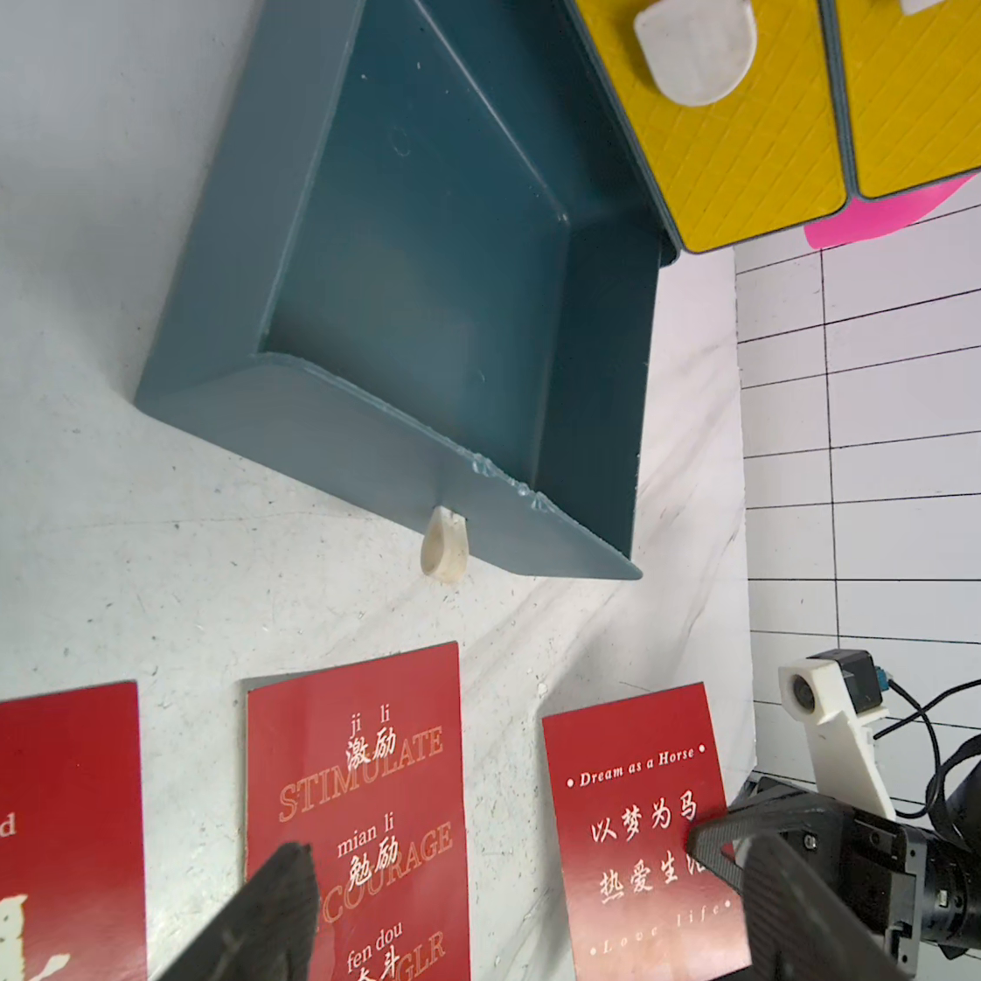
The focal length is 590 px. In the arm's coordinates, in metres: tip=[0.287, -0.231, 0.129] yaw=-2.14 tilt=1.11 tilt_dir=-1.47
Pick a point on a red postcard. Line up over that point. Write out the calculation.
Red postcard: at (630, 755)
Where the gripper would land: (159, 762)
Offset right in the picture ~ 0.225 m
Offset up in the picture ~ -0.039 m
Picture right, in the arm's axes = (cos(yaw), sin(yaw)) = (cos(-2.14), sin(-2.14)) = (-0.539, -0.842)
Picture up, in the arm's axes = (-sin(yaw), cos(yaw)) = (0.842, -0.539)
Move = offset right * picture right + offset up * picture up = 0.225 * (-0.539, -0.842) + (-0.039) * (0.842, -0.539) = (-0.154, -0.168) m
Goal = tip + move = (0.287, -0.231) + (-0.154, -0.168) = (0.133, -0.399) m
Length of the move = sqrt((-0.154)**2 + (-0.168)**2) = 0.228 m
Lined up already (within 0.02 m)? 0.228 >= 0.02, so no
